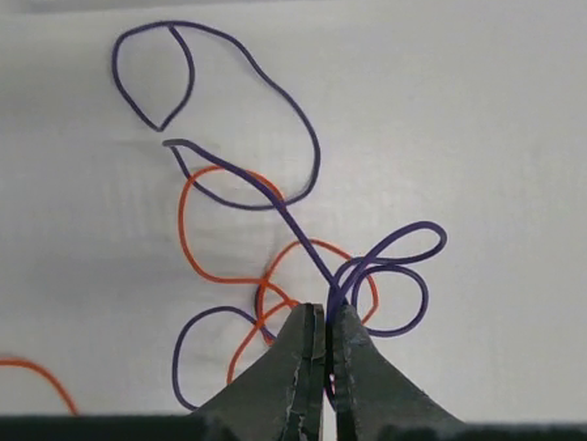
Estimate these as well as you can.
How far is point 34,372 from me, looking through this camera?
1: 21.0 centimeters
2: 10.4 centimeters
3: 14.8 centimeters
4: 7.3 centimeters
1: 21.0 centimeters
Can you measure point 430,342 to point 336,22?
1: 62.4 centimeters
2: 132.3 centimeters
3: 13.9 centimeters
4: 29.4 centimeters
3: 13.9 centimeters
Using depth, how far is point 446,270 from point 109,270?
1: 13.8 centimeters
2: 27.7 centimeters
1: 13.8 centimeters
Is the gap between the camera and point 356,156 smaller than 38 centimeters?
1: Yes
2: No
1: Yes
Who is nearer to the camera, point 109,270 or point 275,399?
1: point 109,270
2: point 275,399
2: point 275,399
Could you estimate how far point 446,270 is from the camera?
1: 38.2 centimeters
2: 24.3 centimeters
2: 24.3 centimeters
Camera-to-point 430,342 range?
1: 39.2 centimeters
2: 100.5 centimeters
3: 62.7 centimeters
4: 24.4 centimeters
4: 24.4 centimeters
